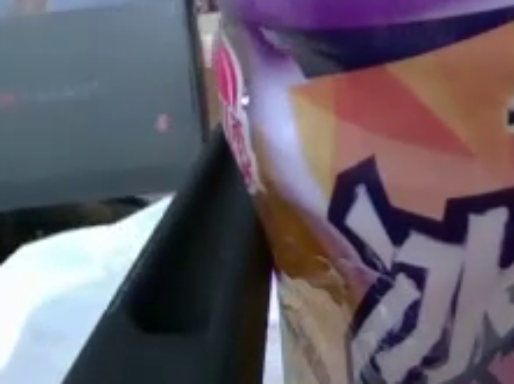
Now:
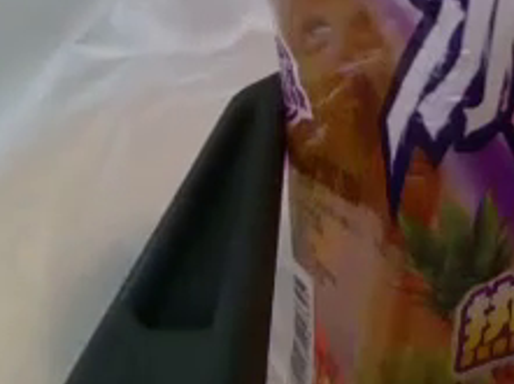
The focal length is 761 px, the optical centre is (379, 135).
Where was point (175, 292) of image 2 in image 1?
on the gripper
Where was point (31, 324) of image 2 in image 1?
out of view
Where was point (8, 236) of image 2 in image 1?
out of view
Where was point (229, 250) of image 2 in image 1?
on the gripper
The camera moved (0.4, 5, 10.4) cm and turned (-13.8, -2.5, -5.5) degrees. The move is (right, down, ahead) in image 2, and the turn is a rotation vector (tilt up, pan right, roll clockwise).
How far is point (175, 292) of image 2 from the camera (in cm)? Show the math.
In image 1: it moves with the camera, so can't triangulate
Estimated depth ≈ 8.5 cm
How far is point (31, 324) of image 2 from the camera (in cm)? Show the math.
In image 1: out of view, so can't triangulate
Estimated depth ≈ 15.4 cm
